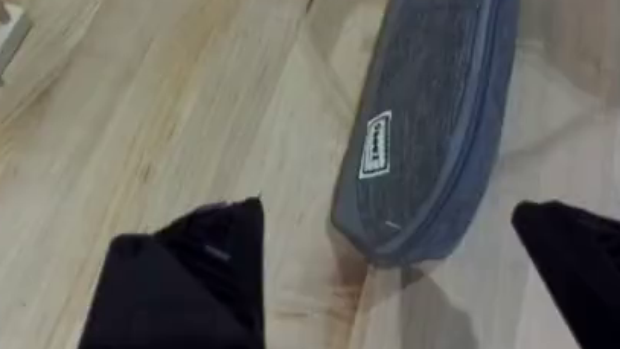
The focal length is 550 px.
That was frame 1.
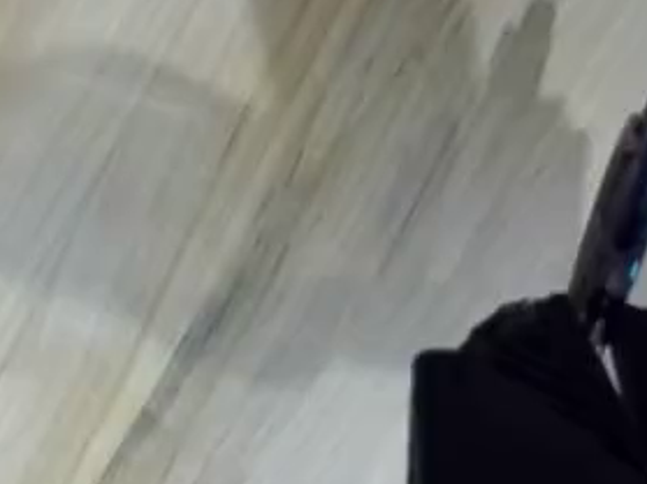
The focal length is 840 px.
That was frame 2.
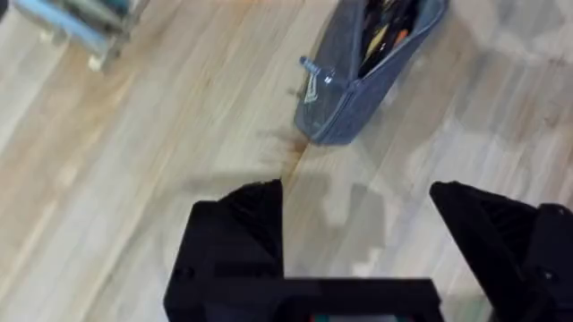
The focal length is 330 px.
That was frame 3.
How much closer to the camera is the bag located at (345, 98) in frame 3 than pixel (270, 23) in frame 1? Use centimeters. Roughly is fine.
7

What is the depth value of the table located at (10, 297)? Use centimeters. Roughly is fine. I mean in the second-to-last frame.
27

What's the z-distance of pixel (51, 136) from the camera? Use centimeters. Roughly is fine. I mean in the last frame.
39

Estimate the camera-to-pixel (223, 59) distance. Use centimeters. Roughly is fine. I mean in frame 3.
41

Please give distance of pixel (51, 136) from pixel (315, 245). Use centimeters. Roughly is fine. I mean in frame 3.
34

